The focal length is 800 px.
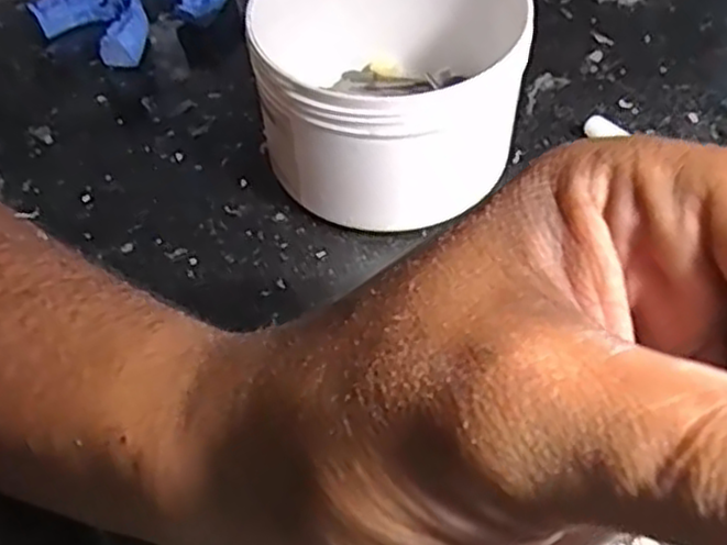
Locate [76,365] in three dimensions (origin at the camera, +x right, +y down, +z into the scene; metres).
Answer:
(-0.057, 0.019, 0.156)

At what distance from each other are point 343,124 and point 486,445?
0.168 m

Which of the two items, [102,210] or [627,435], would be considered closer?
[627,435]

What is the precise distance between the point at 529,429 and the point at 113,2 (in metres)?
0.332

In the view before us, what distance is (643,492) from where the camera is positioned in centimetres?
8.6

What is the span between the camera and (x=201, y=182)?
306 mm

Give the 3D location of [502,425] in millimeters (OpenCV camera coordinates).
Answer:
(16, 19, 94)

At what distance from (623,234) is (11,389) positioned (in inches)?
4.76

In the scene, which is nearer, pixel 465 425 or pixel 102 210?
pixel 465 425

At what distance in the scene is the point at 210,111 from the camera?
1.092 feet

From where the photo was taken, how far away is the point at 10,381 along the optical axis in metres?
0.161

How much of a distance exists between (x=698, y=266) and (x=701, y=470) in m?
0.040

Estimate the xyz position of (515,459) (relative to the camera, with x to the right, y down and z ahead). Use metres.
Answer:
(0.018, 0.022, 0.094)

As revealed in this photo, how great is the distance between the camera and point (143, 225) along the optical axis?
0.294 meters

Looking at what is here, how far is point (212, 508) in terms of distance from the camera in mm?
135

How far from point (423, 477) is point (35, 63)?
322mm

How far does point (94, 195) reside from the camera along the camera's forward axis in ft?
1.004

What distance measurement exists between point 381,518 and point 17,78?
1.031 ft

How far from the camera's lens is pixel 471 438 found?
3.77 inches

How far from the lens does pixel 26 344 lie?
0.537 ft
